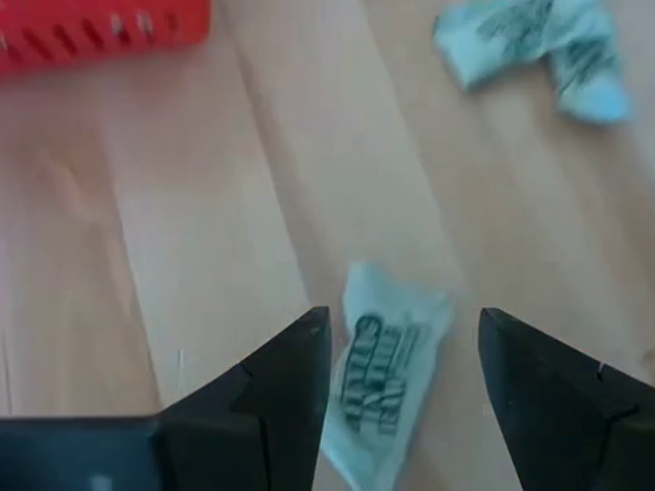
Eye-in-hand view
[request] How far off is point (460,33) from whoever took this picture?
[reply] 145 millimeters
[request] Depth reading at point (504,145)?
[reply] 142 millimeters
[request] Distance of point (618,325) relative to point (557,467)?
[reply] 81 millimeters
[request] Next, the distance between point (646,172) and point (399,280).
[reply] 98 millimeters
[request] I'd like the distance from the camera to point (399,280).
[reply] 126 millimeters
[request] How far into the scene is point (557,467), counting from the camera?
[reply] 67 millimeters
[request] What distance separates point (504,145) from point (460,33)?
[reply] 40 millimeters
